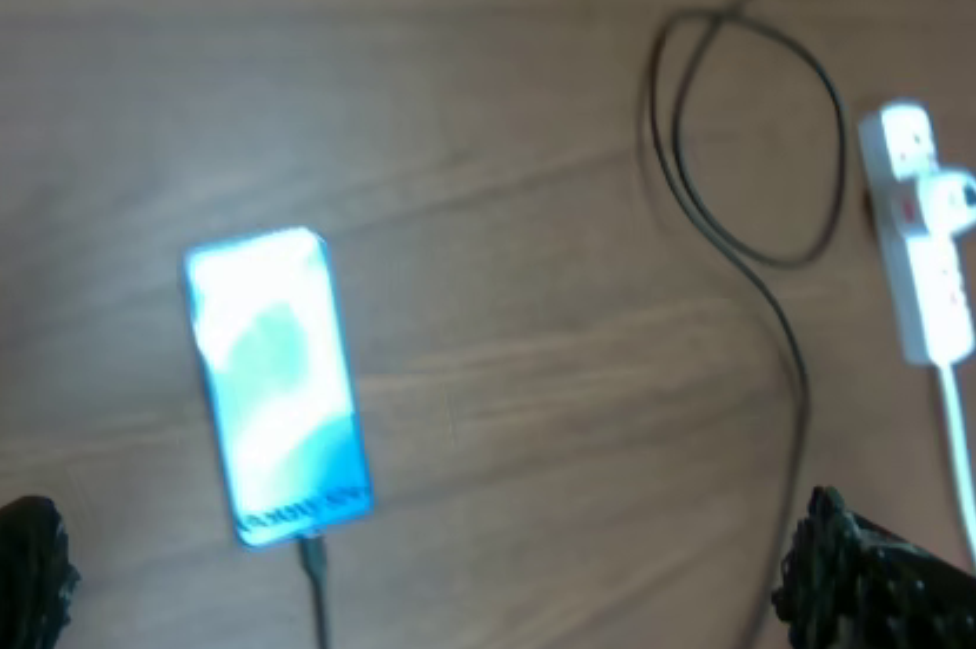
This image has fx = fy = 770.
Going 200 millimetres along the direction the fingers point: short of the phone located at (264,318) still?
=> Yes.
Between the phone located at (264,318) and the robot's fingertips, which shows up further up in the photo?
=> The phone located at (264,318).
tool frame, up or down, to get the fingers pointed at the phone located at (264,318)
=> Down.
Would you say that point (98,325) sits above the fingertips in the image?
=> Yes.
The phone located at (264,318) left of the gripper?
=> Yes.
